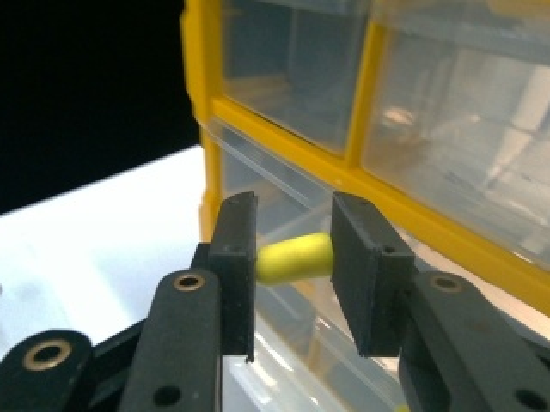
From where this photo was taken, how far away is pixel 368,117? 17.0 cm
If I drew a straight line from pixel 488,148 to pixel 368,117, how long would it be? 5.1 cm
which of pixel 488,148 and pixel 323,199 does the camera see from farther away pixel 323,199
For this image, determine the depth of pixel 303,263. 9.0 cm
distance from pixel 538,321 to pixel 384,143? 9.3 cm
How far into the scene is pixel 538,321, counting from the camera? 14.6 cm
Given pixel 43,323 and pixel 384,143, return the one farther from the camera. pixel 43,323
